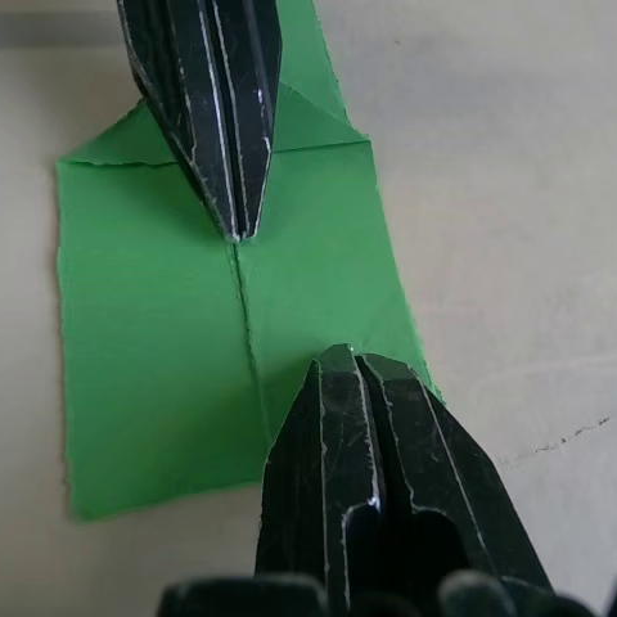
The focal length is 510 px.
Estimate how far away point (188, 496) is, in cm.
9.0
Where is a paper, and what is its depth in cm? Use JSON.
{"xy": [196, 333], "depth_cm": 10.3}
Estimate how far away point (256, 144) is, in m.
0.106
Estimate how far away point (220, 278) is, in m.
0.109
